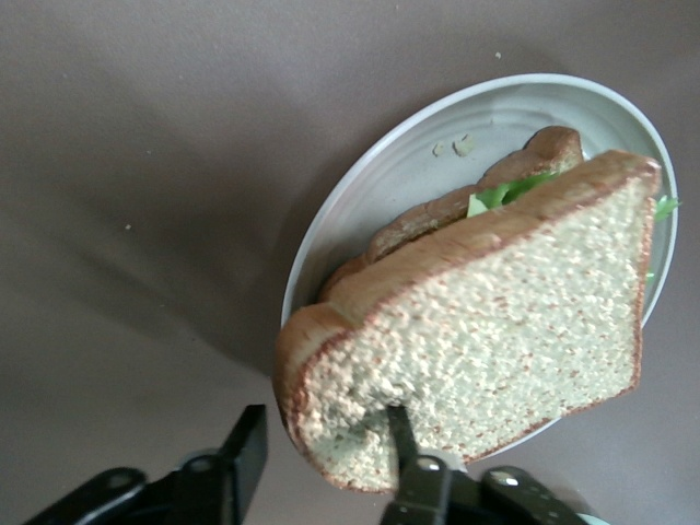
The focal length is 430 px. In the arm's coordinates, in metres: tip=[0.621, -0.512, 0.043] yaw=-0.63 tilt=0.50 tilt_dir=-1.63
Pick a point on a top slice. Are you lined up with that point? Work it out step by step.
Top slice: pixel (492, 340)
Spot straight below the gripper: (326, 427)
Gap right in the image ≈ 0.060 m
Gap up in the image ≈ 0.037 m
Image right, in the arm's axes = (cos(yaw), sin(yaw)) = (cos(-0.63), sin(-0.63)) = (0.808, -0.589)
Image up, in the arm's axes = (-sin(yaw), cos(yaw)) = (0.589, 0.808)
Move = gap right * image right + gap up * image up = 0.060 * (0.808, -0.589) + 0.037 * (0.589, 0.808) = (0.070, -0.005) m
Target = tip + move = (0.621, -0.512) + (0.070, -0.005) = (0.691, -0.517) m
Distance to move = sqrt(0.070^2 + (-0.005)^2) = 0.070 m
Lined up (within 0.02 m)? 0.070 >= 0.02, so no
